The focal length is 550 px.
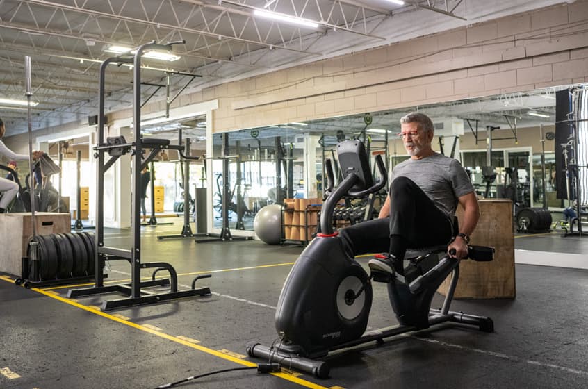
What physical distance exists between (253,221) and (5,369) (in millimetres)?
7888

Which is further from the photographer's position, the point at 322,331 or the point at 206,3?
the point at 206,3

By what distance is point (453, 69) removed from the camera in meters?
7.51

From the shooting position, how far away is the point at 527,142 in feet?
32.8

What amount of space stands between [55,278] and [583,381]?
14.8 feet

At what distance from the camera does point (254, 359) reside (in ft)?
9.18

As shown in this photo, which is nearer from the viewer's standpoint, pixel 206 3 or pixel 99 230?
pixel 99 230

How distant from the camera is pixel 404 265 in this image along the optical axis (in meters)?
4.85

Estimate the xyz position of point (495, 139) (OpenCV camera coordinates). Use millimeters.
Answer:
(3409, -921, 9242)

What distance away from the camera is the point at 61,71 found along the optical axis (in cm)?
1284

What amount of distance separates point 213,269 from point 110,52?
21.6 feet

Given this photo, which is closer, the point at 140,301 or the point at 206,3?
the point at 140,301

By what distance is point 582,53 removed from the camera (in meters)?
6.38

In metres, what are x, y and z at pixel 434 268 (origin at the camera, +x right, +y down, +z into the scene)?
(0.78, 0.41, 3.04)

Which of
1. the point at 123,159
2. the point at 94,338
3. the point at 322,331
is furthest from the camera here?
the point at 123,159

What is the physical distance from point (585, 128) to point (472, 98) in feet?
4.75

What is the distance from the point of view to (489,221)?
4.32 m

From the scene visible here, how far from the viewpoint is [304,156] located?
9.92 meters

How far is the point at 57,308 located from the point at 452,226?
2958 mm

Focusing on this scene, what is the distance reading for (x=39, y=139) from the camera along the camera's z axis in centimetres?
1848

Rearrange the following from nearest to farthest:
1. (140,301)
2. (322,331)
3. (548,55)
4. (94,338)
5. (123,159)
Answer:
1. (322,331)
2. (94,338)
3. (140,301)
4. (548,55)
5. (123,159)

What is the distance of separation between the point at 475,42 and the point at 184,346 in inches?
235

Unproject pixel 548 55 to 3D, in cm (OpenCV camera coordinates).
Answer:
(309, -168, 665)
